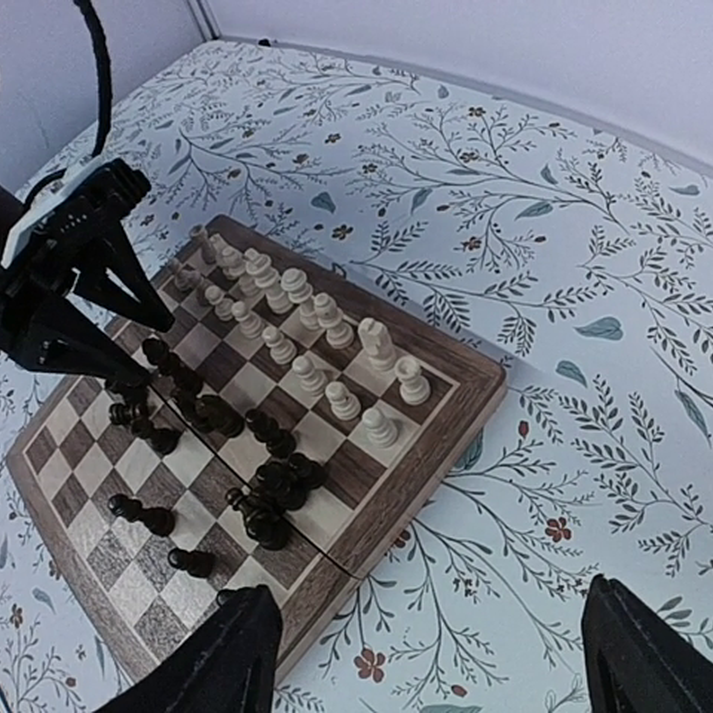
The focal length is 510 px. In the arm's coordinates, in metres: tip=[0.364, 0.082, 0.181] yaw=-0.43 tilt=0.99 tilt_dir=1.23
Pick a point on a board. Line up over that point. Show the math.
Board: at (70, 459)
Spot straight below the gripper: (473, 621)
Offset right in the picture ≈ -0.281 m
Offset up in the picture ≈ 0.090 m
Picture right, in the arm's axes = (cos(yaw), sin(yaw)) = (cos(-0.43), sin(-0.43)) = (0.909, -0.417)
Picture up, in the arm's axes = (-sin(yaw), cos(yaw)) = (0.417, 0.909)
Move = offset right × picture right + offset up × picture up = -0.281 × (0.909, -0.417) + 0.090 × (0.417, 0.909) = (-0.218, 0.199) m
Goal = tip + move = (0.364, 0.082) + (-0.218, 0.199) = (0.146, 0.281) m
Distance to move = √((-0.218)² + 0.199²) = 0.295 m
Lined up before the move (within 0.02 m)? 0.295 ≥ 0.02, so no
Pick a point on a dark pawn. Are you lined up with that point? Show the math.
Dark pawn: at (156, 519)
Spot straight below the gripper: (473, 621)
Offset right in the picture ≈ -0.176 m
Offset up in the picture ≈ 0.049 m
Picture right, in the arm's axes = (cos(yaw), sin(yaw)) = (cos(-0.43), sin(-0.43)) = (0.909, -0.417)
Picture up, in the arm's axes = (-sin(yaw), cos(yaw)) = (0.417, 0.909)
Move = offset right × picture right + offset up × picture up = -0.176 × (0.909, -0.417) + 0.049 × (0.417, 0.909) = (-0.140, 0.118) m
Goal = tip + move = (0.364, 0.082) + (-0.140, 0.118) = (0.224, 0.200) m
Distance to move = √((-0.140)² + 0.118²) = 0.183 m
Lined up (within 0.02 m)? 0.183 ≥ 0.02, so no
